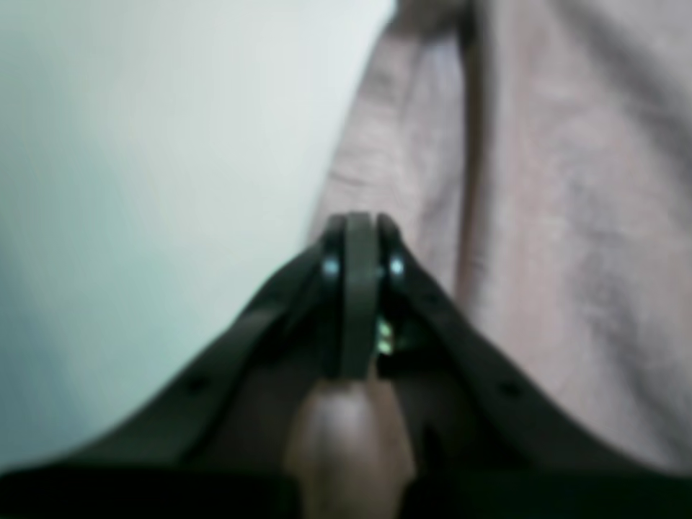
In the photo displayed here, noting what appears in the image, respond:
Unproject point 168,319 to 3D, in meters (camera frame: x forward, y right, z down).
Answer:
(0.144, -0.065, 0.022)

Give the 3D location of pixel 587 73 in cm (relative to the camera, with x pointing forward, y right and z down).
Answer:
(13.0, 8.1, -6.3)

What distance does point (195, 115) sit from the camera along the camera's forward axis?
14.1cm

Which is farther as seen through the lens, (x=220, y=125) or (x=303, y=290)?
(x=220, y=125)

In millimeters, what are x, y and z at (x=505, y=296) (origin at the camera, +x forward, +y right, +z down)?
(131, 54, 13)

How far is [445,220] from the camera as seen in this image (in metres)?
0.134

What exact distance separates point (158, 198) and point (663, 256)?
17.7 centimetres

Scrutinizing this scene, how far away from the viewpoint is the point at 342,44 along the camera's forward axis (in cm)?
13.5

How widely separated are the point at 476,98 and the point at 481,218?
0.041m

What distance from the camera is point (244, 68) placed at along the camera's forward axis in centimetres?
13.9

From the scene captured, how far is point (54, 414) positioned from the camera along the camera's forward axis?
0.150 metres

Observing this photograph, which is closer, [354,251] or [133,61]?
[354,251]

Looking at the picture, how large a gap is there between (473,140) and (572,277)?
0.188 ft

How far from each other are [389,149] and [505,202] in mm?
43

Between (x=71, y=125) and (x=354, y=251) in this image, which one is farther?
(x=71, y=125)

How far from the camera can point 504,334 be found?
131 millimetres

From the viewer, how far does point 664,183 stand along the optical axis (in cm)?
12.9

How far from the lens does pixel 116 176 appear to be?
0.475 feet

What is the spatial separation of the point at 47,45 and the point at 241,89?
0.251 feet

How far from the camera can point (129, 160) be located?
144mm

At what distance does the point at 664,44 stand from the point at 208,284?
0.570 ft
